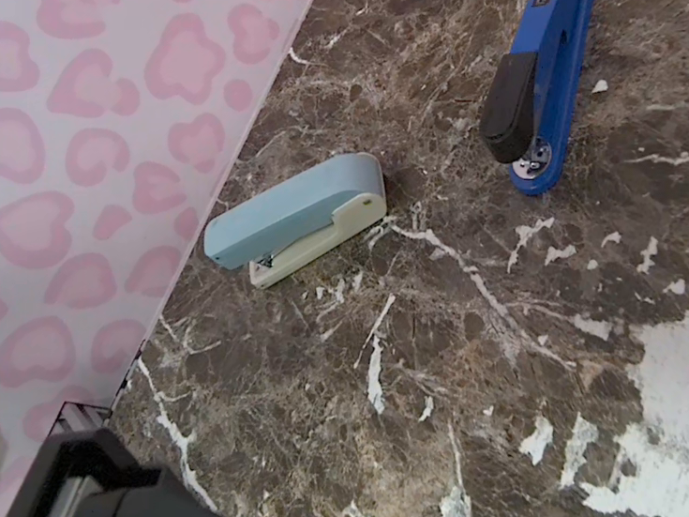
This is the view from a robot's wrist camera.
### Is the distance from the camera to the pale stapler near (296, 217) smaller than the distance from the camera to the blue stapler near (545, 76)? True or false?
false

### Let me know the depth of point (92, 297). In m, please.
Around 0.711m.

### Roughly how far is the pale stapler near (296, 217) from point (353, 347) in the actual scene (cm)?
About 10.0cm.

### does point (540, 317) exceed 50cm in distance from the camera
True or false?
false

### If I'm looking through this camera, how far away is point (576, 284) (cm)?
About 36.6cm from the camera.

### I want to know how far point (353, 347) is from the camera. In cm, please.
Point (353, 347) sits about 47.4cm away.

